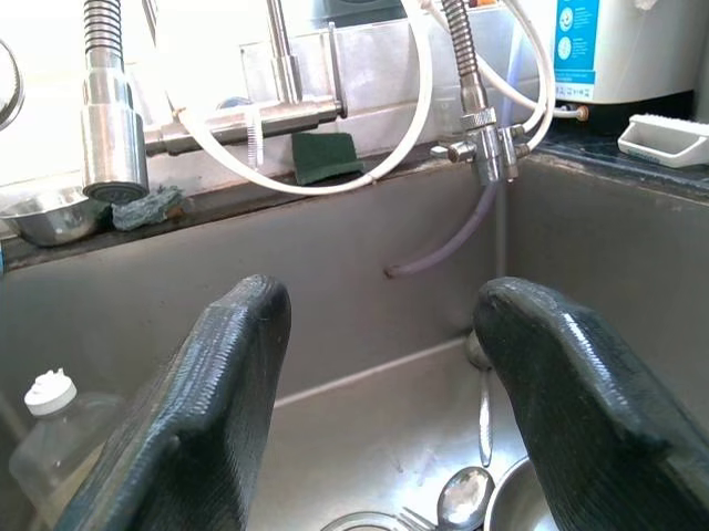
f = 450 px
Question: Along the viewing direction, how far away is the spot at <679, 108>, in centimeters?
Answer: 37.8

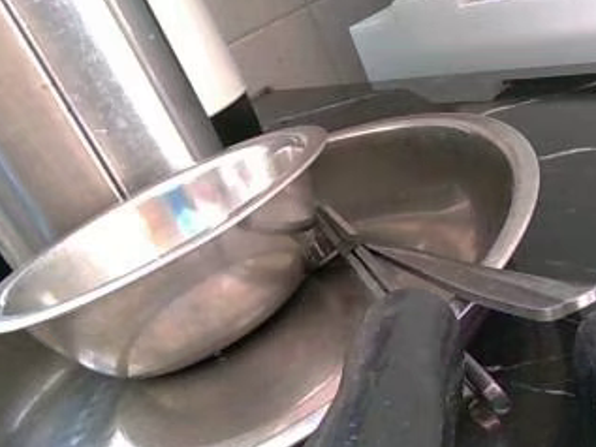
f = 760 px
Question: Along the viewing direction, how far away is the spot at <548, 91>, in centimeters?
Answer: 35.5

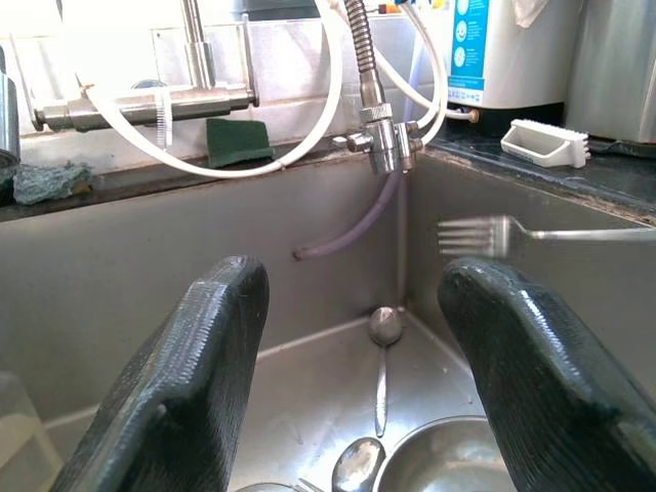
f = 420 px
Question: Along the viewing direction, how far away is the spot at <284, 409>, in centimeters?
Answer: 41.8

